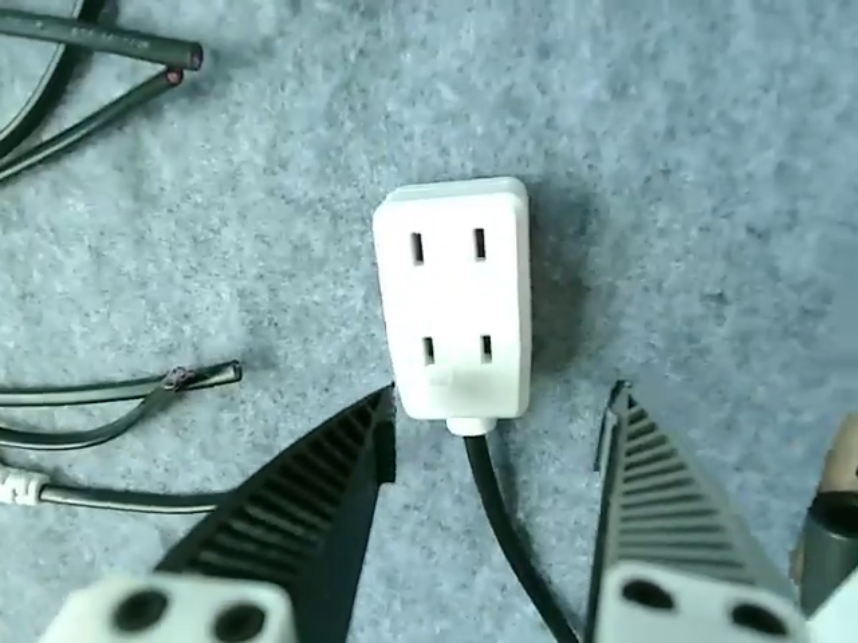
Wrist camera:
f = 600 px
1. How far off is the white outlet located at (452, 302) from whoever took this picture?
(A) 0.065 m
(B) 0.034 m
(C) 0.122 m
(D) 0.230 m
C
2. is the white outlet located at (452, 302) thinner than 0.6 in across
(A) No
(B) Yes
A
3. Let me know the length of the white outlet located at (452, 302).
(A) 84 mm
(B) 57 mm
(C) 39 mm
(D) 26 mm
B
